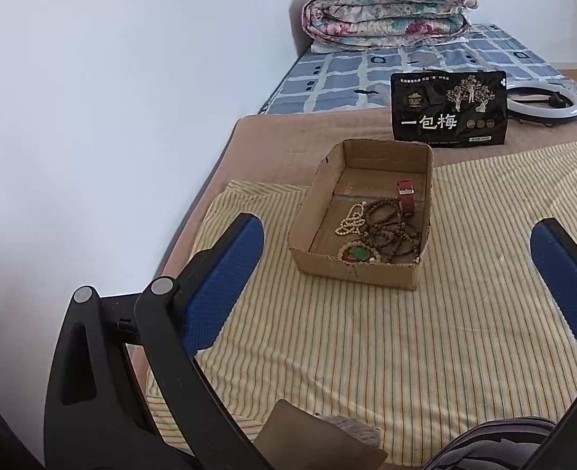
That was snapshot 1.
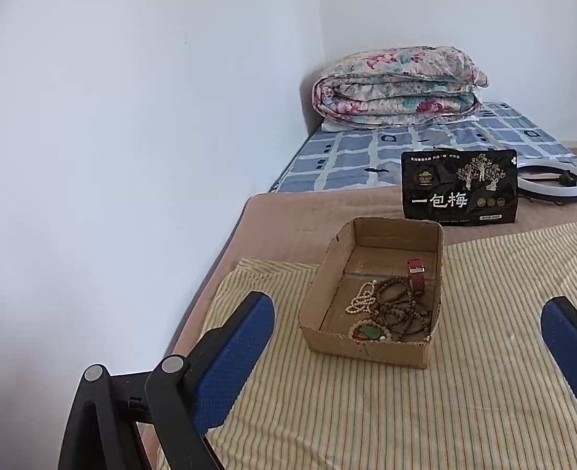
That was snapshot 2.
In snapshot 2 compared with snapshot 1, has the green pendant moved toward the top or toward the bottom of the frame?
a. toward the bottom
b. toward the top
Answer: a
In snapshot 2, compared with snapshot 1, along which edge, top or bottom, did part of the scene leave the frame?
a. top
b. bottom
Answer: b
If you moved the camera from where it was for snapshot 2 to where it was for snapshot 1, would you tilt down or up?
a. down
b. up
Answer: a
